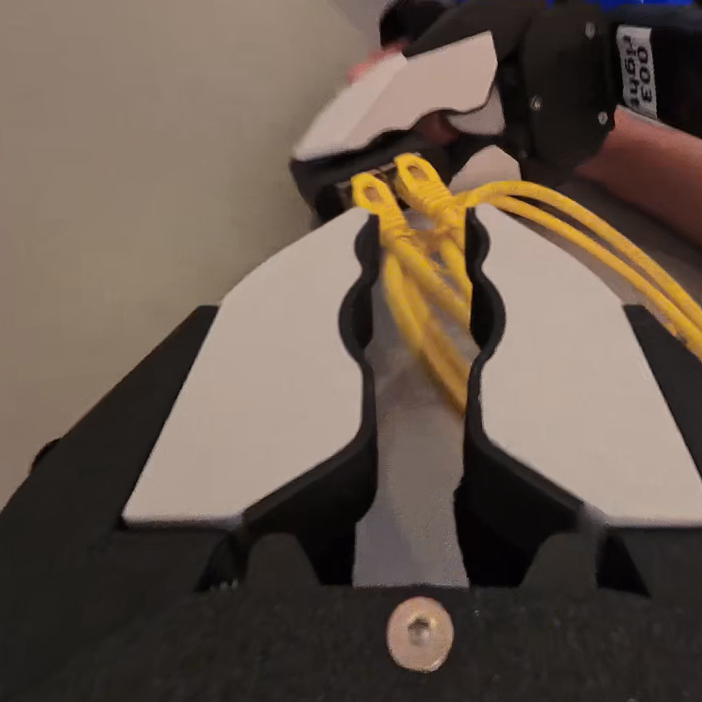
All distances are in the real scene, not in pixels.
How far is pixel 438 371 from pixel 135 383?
0.262 ft

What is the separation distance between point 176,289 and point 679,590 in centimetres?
23.5

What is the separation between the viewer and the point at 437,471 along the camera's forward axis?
0.875ft

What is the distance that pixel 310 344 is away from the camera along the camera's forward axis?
3.50 inches

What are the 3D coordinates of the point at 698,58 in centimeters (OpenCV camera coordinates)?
(12.2, -10.2, 16.3)

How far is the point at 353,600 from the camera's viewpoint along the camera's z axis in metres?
0.057

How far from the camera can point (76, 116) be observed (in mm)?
269

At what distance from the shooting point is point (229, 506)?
70 mm

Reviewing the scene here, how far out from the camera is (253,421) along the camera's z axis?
0.079m

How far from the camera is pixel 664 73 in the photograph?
185 mm

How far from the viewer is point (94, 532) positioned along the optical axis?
70 millimetres

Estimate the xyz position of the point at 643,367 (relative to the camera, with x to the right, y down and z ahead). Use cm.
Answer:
(4.4, 0.2, 7.8)

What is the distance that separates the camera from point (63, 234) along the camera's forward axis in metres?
0.250

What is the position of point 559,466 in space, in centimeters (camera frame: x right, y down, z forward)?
(2.6, 1.4, 6.9)

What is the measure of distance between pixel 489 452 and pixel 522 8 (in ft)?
0.673

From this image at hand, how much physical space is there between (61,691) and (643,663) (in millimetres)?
49
